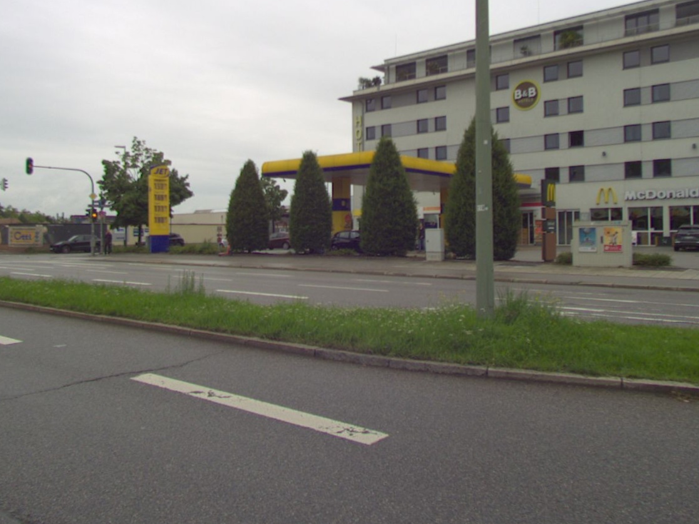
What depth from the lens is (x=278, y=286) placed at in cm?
1945

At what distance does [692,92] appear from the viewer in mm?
45093

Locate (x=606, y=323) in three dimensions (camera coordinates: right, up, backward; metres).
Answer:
(3.04, -0.70, -7.67)

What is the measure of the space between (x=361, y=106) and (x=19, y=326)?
5612 centimetres

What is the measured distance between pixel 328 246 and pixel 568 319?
26663 mm

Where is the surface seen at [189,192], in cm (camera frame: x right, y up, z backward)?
(-1220, 513, -4666)

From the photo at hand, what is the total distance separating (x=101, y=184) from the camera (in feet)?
146

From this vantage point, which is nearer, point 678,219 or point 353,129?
point 678,219

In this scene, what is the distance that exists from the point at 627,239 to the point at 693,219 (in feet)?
90.6

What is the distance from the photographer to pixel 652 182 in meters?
47.0

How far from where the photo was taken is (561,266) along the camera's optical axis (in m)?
24.3

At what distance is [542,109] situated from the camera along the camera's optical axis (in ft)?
170

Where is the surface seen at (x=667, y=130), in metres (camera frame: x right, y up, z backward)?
(23.08, 9.38, -46.26)

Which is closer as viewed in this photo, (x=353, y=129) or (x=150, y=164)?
(x=150, y=164)

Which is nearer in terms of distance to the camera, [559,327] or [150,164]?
[559,327]

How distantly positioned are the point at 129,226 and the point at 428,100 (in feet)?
97.9

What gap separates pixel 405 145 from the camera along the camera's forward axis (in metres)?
59.9

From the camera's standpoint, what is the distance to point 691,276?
2071cm

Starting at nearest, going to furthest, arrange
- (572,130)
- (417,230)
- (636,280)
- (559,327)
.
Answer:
(559,327) → (636,280) → (417,230) → (572,130)

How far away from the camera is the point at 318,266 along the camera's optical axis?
30208 mm

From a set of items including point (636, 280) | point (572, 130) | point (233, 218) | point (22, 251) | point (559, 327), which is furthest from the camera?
point (22, 251)

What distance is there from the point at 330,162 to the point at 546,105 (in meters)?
24.9

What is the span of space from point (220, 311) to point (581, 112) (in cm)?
4792
